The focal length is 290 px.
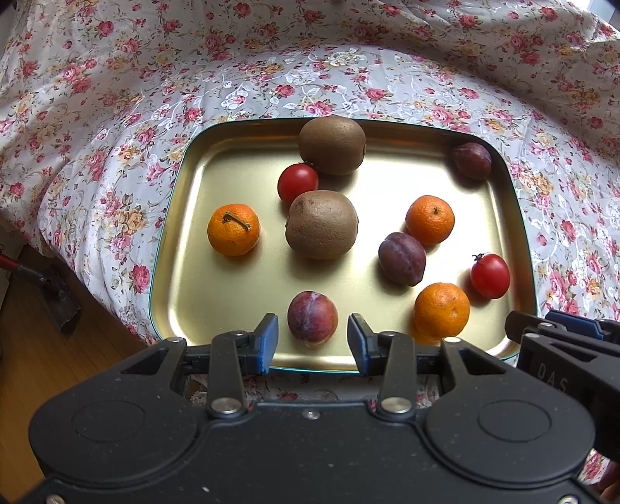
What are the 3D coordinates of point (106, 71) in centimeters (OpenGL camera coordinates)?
(-29.3, 25.7, -26.9)

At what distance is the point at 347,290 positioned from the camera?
0.753ft

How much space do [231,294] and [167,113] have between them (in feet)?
0.87

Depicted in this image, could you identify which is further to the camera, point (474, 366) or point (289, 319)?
point (289, 319)

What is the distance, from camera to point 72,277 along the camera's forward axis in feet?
2.19

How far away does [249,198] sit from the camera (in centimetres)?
25.9

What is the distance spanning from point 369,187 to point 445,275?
0.10m

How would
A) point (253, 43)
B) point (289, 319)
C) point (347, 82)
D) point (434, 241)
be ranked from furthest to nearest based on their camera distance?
point (253, 43) > point (347, 82) > point (434, 241) > point (289, 319)

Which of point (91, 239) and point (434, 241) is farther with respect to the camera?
point (91, 239)

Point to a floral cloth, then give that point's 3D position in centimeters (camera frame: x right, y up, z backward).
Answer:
(116, 97), at (-31.0, 24.5, -32.9)

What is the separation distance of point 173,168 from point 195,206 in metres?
0.06

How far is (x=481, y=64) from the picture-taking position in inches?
12.39

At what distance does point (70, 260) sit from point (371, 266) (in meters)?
0.35

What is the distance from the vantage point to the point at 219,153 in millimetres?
275

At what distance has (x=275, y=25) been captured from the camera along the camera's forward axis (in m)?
0.35

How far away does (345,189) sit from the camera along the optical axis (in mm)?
259

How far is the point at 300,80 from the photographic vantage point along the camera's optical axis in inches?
12.62

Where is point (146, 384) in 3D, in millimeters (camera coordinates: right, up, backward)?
(-44, -35, -62)
